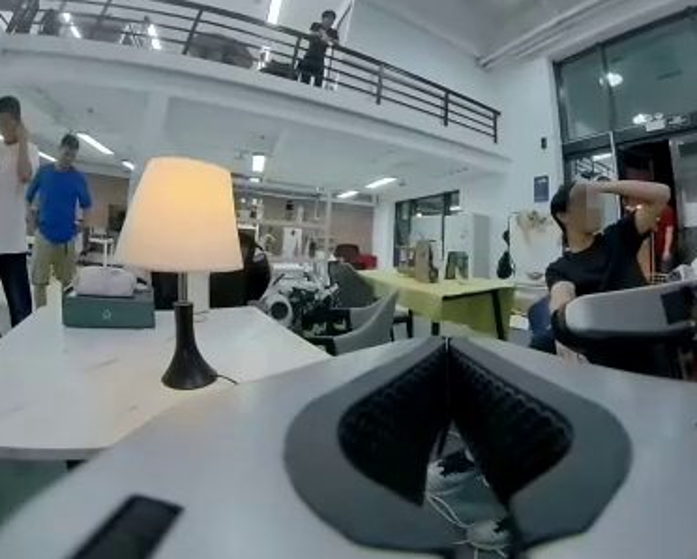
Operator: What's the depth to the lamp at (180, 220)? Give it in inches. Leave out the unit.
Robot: 16.0
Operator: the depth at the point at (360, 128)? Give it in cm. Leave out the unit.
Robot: 327.9
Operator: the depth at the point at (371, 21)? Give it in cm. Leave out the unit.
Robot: 325.9
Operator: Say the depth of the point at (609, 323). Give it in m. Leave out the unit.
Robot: 0.116
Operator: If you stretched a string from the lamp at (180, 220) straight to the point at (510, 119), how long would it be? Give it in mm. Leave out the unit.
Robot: 5416
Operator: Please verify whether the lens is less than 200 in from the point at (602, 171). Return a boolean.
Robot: True
